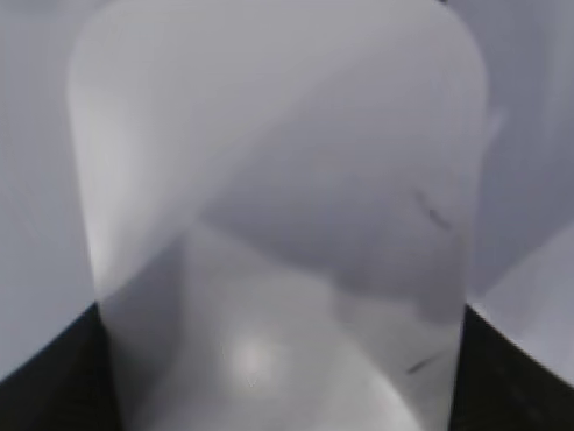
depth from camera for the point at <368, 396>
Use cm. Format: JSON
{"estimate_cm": 10.1}
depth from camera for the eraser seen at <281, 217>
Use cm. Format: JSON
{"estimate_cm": 9.0}
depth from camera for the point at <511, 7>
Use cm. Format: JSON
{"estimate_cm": 8.9}
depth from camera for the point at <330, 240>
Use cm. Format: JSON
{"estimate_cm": 9.1}
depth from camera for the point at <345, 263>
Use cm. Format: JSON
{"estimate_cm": 9.2}
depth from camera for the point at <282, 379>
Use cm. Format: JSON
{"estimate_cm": 9.9}
